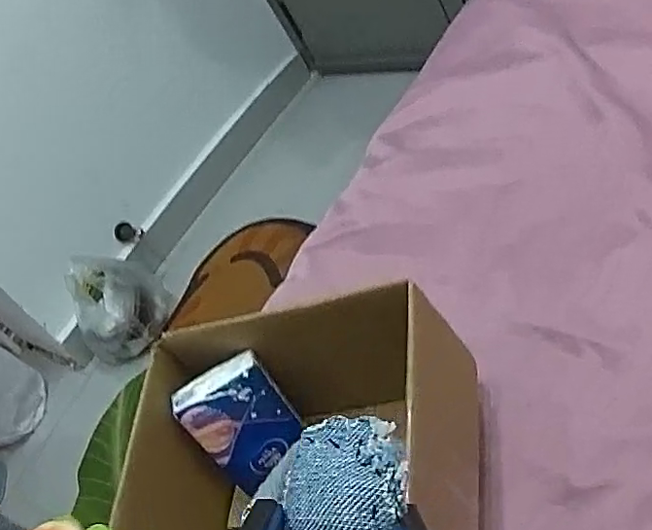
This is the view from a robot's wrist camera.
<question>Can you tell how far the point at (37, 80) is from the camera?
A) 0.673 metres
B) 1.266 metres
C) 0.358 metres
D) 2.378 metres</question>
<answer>B)</answer>
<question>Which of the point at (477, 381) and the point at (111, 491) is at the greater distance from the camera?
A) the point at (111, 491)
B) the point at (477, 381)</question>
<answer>A)</answer>
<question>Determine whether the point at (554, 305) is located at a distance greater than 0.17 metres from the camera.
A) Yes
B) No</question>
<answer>A)</answer>
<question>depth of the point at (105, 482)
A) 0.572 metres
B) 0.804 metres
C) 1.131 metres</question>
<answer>C)</answer>
